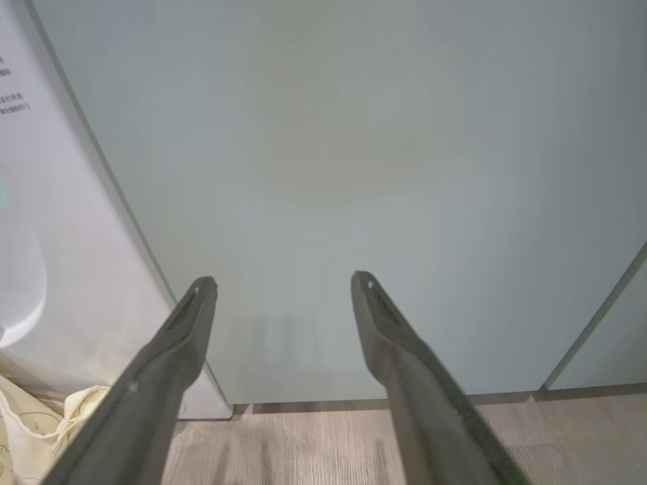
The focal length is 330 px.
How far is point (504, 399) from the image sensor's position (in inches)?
20.94

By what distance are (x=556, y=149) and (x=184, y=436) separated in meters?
0.579

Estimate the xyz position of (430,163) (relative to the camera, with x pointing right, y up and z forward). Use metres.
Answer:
(0.071, 0.053, 0.229)

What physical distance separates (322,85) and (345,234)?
0.112m

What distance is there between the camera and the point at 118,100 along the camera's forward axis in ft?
0.593

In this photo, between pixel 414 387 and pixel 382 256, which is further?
pixel 382 256

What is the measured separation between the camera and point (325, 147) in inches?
8.43

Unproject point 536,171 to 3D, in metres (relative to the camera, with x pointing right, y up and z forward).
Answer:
(0.146, 0.049, 0.242)

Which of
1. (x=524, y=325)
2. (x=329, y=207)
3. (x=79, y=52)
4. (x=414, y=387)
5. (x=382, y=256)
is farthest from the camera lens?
(x=524, y=325)

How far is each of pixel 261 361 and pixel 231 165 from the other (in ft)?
0.808

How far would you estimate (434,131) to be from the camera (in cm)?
21.5

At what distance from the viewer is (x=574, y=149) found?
233 millimetres

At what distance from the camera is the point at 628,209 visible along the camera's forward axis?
0.891ft

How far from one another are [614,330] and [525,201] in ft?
0.783

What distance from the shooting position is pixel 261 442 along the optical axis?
0.483 meters

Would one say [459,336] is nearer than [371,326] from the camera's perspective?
No

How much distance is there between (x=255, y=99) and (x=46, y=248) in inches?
8.56

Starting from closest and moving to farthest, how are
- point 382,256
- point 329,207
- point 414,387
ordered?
point 414,387
point 329,207
point 382,256

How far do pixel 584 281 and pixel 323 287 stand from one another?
0.240m

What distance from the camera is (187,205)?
0.761ft

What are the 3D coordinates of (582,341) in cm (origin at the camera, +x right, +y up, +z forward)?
(28.7, -11.1, 39.0)

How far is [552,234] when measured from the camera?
28.1 centimetres

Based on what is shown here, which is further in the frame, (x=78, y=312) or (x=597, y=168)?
(x=78, y=312)
